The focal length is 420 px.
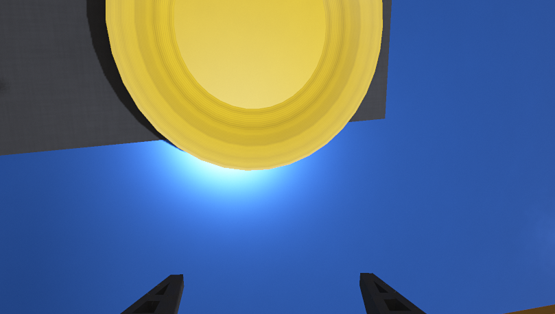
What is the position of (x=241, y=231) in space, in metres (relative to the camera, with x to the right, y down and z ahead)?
(-0.037, 0.076, 0.432)

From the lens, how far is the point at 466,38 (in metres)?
0.53

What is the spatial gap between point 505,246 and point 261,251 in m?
0.43

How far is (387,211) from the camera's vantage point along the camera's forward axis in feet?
1.72

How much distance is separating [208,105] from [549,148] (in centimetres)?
56.5

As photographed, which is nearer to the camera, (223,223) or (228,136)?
(228,136)

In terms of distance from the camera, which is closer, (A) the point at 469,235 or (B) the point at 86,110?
(B) the point at 86,110

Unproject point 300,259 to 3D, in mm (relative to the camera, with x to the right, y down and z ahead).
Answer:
(26, 116, 476)

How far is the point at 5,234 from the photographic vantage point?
0.33 metres

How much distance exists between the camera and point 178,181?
1.276 ft

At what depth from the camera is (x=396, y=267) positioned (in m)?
0.55

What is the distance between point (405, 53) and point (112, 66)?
31.9cm

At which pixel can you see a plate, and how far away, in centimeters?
[246,68], 39.2 centimeters

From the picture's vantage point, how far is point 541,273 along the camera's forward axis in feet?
2.40

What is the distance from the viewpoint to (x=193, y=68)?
36.9 cm

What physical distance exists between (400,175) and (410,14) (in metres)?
0.19

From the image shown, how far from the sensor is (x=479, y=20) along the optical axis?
1.741 feet

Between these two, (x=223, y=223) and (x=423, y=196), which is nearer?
(x=223, y=223)
